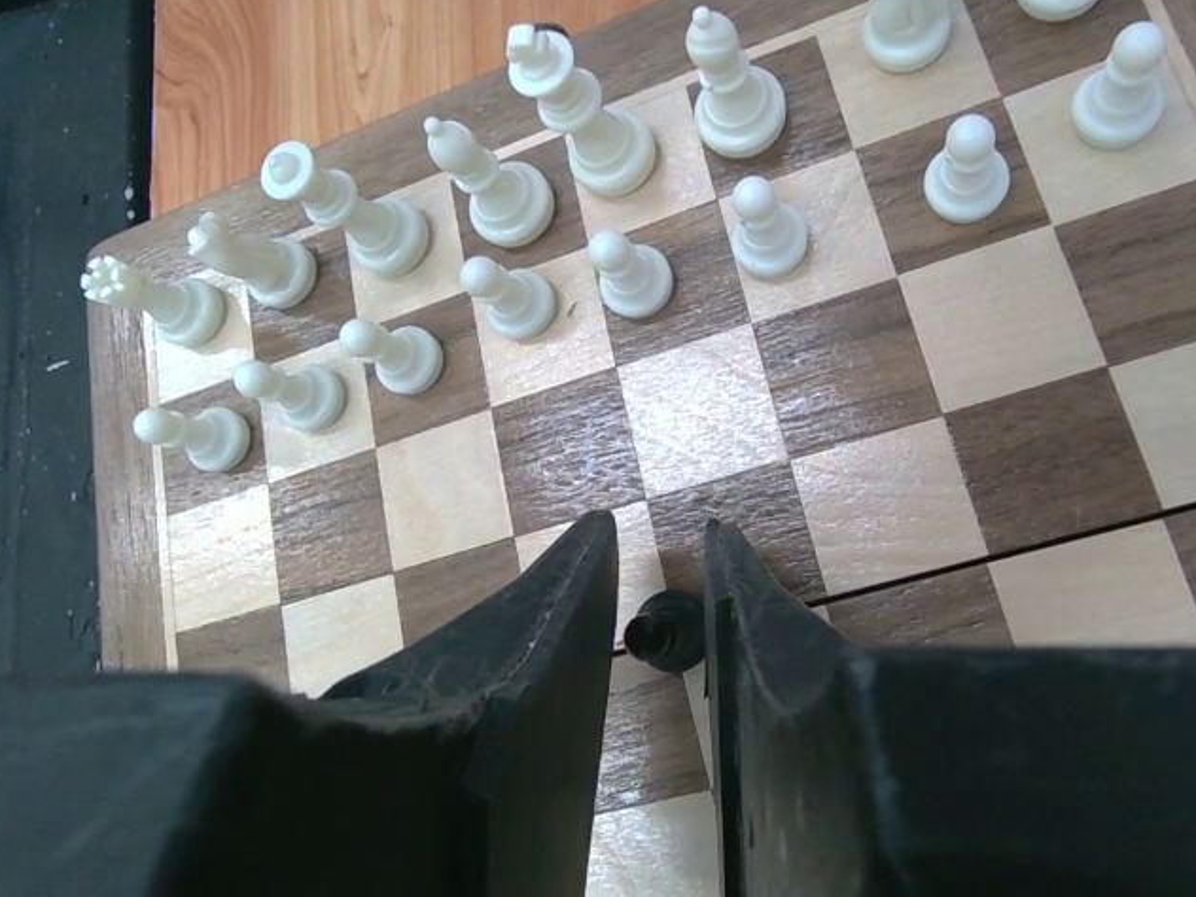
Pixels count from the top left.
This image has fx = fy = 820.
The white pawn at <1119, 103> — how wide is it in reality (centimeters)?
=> 2.2
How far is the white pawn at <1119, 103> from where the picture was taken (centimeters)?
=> 15.0
